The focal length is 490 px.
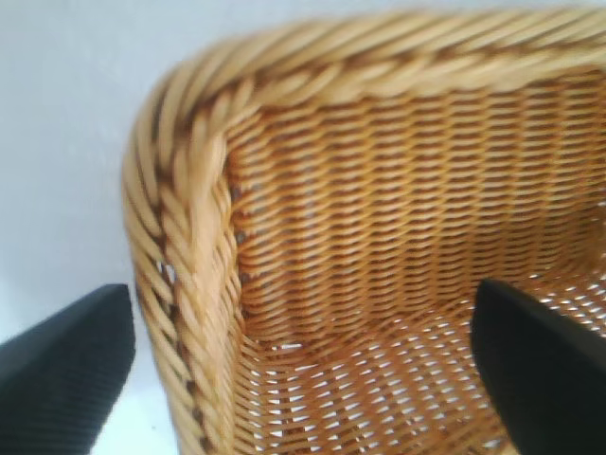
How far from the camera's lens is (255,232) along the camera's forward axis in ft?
0.726

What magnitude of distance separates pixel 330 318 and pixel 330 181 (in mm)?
78

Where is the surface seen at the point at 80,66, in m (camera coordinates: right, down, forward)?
(-0.089, -0.058, 0.192)

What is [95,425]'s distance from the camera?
10.4 cm

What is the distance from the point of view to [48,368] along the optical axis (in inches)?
3.40

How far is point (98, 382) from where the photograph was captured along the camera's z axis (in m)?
0.105

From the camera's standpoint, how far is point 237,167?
207 mm

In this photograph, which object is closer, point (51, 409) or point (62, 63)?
point (51, 409)

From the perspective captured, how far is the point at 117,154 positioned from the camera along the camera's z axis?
8.26 inches

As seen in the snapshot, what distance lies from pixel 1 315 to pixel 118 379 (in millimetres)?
139

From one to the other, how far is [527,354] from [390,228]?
0.479 ft

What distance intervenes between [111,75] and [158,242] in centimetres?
9.3

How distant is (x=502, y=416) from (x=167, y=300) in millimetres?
94

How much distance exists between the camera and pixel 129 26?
192 millimetres

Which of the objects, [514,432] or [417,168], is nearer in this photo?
[514,432]

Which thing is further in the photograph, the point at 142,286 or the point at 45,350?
the point at 142,286

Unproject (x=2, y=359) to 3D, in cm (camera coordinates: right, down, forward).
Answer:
(-5.1, 2.4, 8.3)

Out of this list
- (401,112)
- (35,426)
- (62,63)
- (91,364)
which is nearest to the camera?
(35,426)

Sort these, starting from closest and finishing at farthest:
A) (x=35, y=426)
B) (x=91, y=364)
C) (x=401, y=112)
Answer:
(x=35, y=426) → (x=91, y=364) → (x=401, y=112)

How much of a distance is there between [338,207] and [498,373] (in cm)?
12.7

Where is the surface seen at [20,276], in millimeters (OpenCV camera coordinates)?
(-126, 27, 216)

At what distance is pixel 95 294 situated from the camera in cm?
11.1

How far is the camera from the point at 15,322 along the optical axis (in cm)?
22.3
